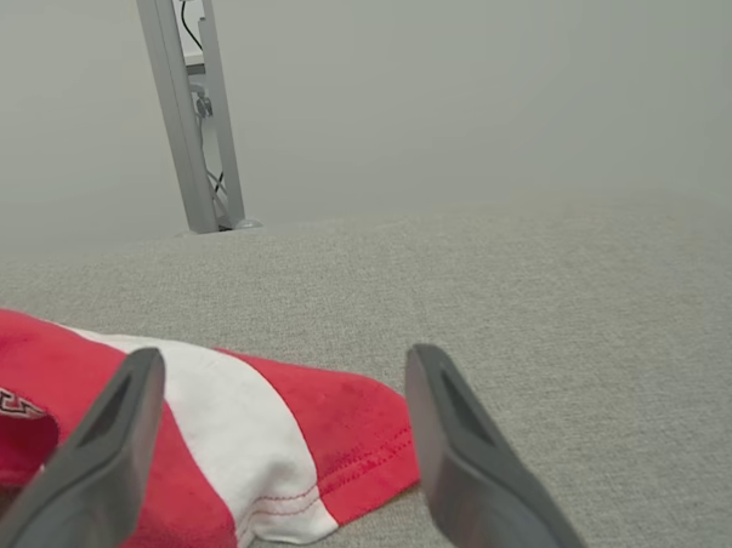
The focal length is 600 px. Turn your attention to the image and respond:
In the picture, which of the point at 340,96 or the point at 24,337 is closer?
the point at 24,337

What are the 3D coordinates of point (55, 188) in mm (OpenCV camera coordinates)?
(-346, -97, 627)

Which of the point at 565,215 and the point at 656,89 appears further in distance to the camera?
the point at 656,89

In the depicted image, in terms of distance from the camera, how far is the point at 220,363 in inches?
7.68

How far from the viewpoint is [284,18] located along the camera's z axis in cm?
61.2

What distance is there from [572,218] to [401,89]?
0.33 metres

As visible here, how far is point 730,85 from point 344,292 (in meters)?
0.62

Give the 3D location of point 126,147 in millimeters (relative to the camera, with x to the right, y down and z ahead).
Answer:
(-262, -140, 629)

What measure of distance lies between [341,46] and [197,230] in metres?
0.26

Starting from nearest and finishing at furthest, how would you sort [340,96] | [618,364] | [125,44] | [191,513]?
1. [191,513]
2. [618,364]
3. [125,44]
4. [340,96]

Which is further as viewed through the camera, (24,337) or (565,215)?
(565,215)

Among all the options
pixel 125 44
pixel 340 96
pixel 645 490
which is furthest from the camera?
pixel 340 96

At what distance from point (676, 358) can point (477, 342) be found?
0.263ft

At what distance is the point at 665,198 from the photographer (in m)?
0.42

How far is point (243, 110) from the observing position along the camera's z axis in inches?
25.47

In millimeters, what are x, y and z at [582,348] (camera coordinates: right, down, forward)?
(92, 33, 271)

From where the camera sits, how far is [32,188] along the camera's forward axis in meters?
0.62

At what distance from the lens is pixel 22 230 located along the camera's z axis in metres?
0.64

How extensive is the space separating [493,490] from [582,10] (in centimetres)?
68.6

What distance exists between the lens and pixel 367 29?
0.63 metres

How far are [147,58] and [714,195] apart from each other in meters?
0.68

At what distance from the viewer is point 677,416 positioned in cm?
23.3

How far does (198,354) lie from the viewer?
0.642ft
